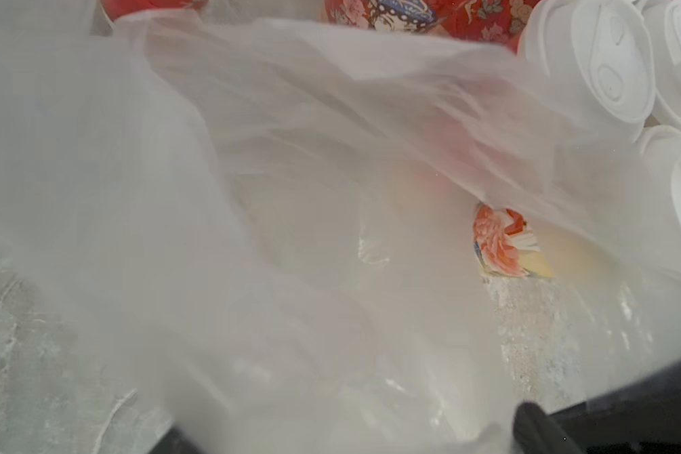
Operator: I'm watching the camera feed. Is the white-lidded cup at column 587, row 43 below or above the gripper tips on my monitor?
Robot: Above
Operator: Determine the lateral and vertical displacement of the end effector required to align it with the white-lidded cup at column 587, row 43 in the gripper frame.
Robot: 0.107 metres right, 0.035 metres up
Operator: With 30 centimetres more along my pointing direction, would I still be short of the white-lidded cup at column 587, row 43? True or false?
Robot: False
